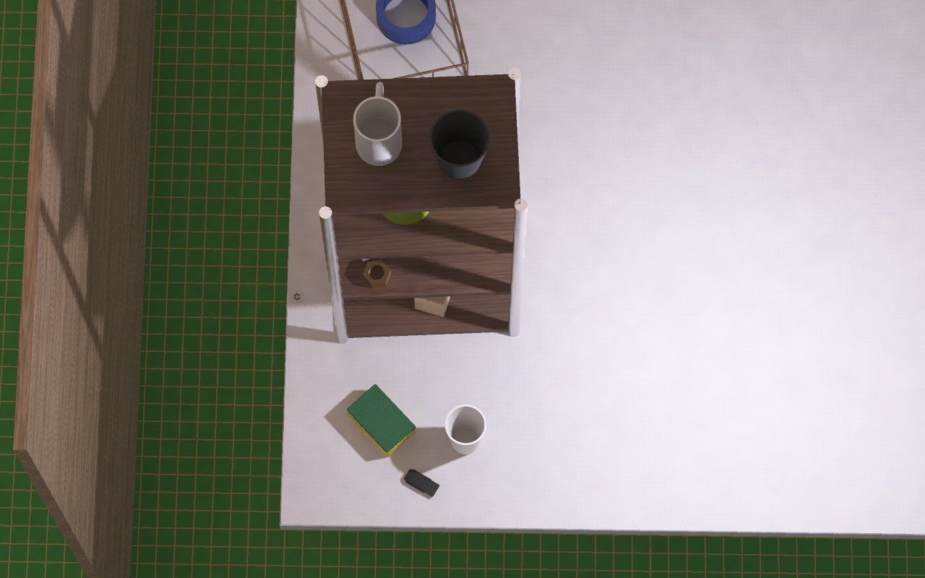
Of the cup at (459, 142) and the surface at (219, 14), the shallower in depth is the cup at (459, 142).
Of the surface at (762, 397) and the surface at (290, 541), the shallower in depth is the surface at (762, 397).
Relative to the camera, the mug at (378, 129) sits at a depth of 4.68m.
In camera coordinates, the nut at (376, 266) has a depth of 5.09m.
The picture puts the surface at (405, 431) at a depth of 5.23m.
